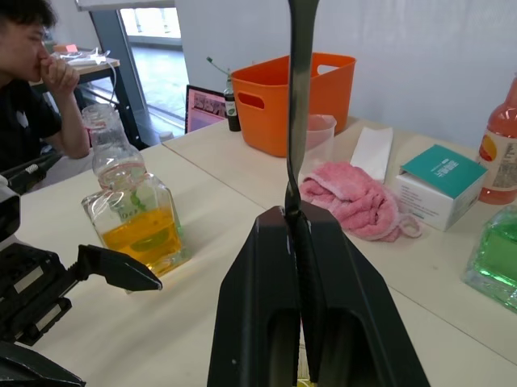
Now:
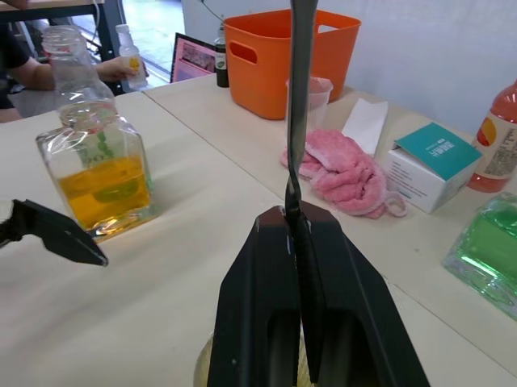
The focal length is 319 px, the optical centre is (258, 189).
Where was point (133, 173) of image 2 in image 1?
[164, 222]
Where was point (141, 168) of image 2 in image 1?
[172, 217]
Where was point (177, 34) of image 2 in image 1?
[188, 86]
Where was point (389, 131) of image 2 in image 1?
[396, 155]
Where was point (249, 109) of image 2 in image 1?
[261, 149]
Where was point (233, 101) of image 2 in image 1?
[245, 144]
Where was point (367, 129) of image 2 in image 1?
[375, 156]
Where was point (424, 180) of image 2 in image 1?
[433, 200]
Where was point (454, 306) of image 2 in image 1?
[479, 320]
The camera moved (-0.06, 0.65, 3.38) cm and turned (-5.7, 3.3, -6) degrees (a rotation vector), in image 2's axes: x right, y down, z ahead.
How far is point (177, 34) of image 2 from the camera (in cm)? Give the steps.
In image 1: (188, 86)
Lens distortion: small
With the camera's turn undone = (188, 86) rotated by (5.7, -3.3, 6) degrees = (179, 40)
Disparity in y = 40 − 34 = 6 px, too small to triangulate
Depth by eye ≈ 104.0 cm
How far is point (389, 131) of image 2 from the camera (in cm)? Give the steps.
In image 1: (396, 155)
Lens distortion: small
With the camera's turn undone = (396, 155) rotated by (5.7, -3.3, 6) degrees = (381, 137)
Disparity in x = 381 − 389 = -8 px, too small to triangulate
Depth by eye ≈ 56.9 cm
